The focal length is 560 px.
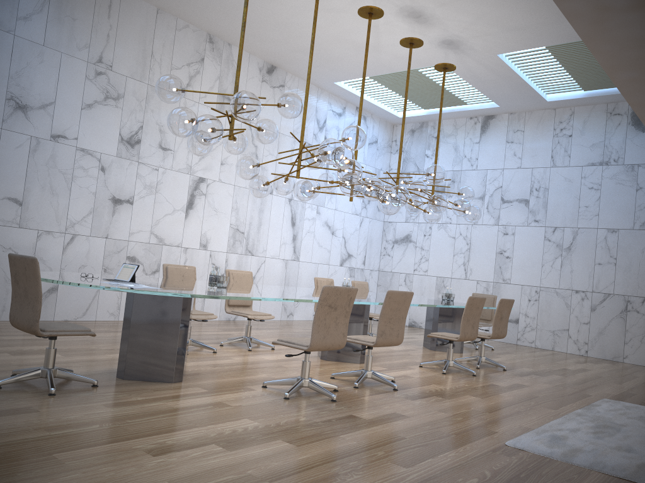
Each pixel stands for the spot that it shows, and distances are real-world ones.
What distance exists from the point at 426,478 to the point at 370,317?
6.37 meters

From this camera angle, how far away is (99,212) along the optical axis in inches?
328

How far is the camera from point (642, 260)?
34.0 feet

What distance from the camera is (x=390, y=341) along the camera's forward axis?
5658 mm

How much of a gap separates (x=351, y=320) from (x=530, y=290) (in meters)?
6.07

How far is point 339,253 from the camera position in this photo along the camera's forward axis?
12.8 m

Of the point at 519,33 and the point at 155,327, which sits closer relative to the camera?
the point at 155,327

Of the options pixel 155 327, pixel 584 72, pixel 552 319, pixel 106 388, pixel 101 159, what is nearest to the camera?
pixel 106 388

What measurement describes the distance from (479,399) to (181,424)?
10.4 feet

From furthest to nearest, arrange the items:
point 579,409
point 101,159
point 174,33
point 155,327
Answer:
1. point 174,33
2. point 101,159
3. point 579,409
4. point 155,327

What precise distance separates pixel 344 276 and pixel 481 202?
3527 millimetres

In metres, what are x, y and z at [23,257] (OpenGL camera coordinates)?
(-2.20, -0.12, -4.12)

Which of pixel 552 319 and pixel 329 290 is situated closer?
pixel 329 290

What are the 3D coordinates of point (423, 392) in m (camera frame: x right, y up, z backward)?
(1.02, -1.53, -5.65)

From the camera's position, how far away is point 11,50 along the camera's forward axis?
729 cm

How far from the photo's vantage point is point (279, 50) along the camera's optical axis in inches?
399

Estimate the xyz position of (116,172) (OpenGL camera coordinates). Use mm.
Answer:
(-3137, 1049, -8496)

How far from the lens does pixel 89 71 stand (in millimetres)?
8108

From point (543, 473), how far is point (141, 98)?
770 cm

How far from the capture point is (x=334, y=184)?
7716 millimetres

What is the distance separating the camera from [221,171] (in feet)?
33.0

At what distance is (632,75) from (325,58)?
7.47 metres

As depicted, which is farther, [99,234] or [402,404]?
[99,234]
